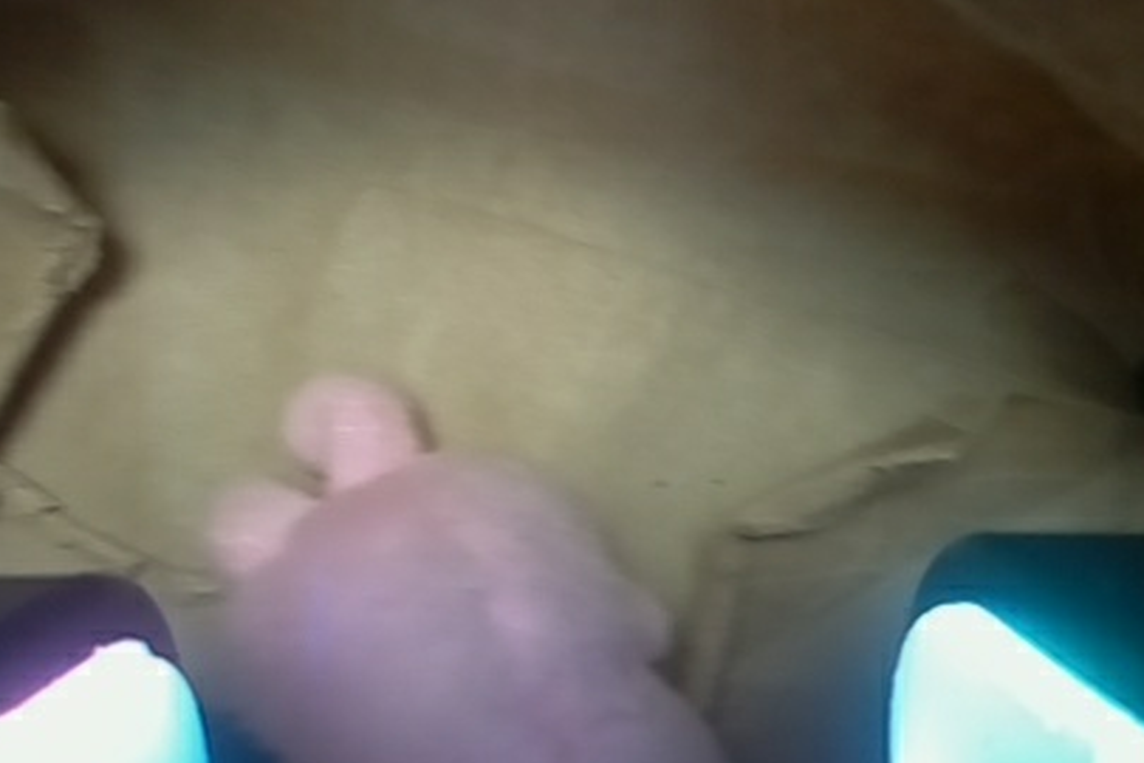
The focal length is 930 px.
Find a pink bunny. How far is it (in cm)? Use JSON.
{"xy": [459, 699], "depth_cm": 9.0}
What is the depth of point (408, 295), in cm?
13.3
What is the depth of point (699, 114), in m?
0.13
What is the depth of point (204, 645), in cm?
12.7
